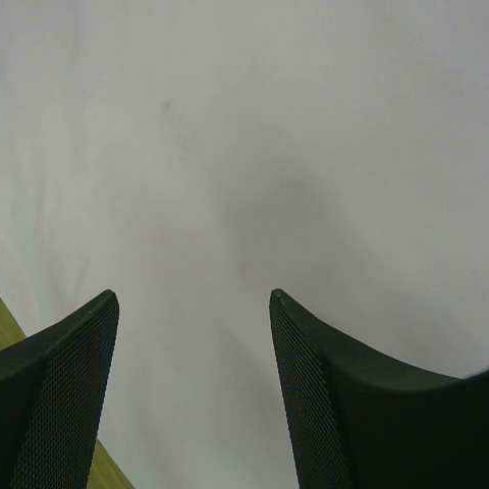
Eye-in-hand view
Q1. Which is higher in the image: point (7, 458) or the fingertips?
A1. The fingertips are higher in the image.

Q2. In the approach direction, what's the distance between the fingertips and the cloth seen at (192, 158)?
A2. 124 mm more.

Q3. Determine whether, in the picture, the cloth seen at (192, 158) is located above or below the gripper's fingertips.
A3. The cloth seen at (192, 158) appears above the gripper's fingertips in the picture.

